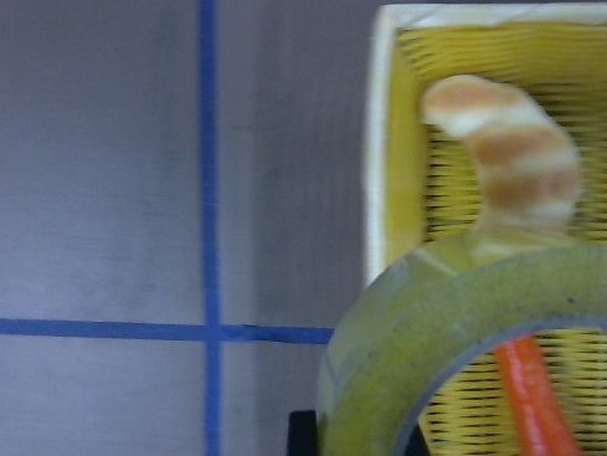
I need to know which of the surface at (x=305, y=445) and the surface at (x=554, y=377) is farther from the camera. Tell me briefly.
It would be the surface at (x=554, y=377).
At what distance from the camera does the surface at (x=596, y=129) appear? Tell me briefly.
About 30.8 cm from the camera.
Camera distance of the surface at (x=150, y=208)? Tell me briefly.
32.5 cm or so.
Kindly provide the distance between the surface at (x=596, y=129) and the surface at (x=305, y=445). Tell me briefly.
My estimate is 25.8 cm.
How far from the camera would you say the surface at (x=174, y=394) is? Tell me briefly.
34.1 cm.
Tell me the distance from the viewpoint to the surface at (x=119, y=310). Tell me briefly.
Its depth is about 33.4 cm.
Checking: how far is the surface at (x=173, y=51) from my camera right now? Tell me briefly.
It's 31.1 cm away.
